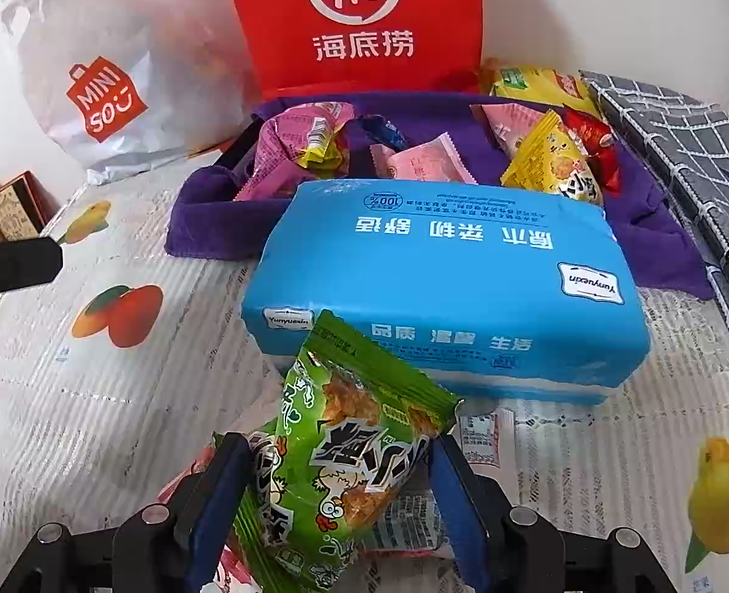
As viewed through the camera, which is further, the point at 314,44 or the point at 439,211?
the point at 314,44

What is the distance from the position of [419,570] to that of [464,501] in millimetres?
62

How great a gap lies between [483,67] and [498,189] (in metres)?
0.320

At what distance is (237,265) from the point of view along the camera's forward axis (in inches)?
9.21

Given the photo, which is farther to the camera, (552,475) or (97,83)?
(97,83)

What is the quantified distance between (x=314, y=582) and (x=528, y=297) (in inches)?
4.51

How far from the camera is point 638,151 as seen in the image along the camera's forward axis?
26.4 centimetres

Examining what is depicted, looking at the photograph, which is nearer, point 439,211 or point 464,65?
point 439,211

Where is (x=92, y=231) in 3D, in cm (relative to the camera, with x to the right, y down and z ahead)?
(-26.6, -7.4, 30.1)

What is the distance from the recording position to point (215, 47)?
0.330m

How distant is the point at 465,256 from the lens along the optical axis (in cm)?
13.5

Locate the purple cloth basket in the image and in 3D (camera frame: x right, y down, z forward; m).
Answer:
(655, 234), at (0.174, -0.043, 0.175)

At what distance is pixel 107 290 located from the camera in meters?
0.236

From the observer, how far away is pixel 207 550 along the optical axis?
0.202ft

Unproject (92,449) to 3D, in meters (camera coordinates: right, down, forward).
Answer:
(-0.147, 0.078, 0.153)

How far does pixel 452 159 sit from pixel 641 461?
0.748 feet

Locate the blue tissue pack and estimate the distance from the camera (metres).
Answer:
(447, 289), 0.127 metres

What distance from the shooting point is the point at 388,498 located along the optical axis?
0.300 feet

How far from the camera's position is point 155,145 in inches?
13.88

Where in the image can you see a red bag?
[357, 8]

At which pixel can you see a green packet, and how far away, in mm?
(357, 466), 91 mm
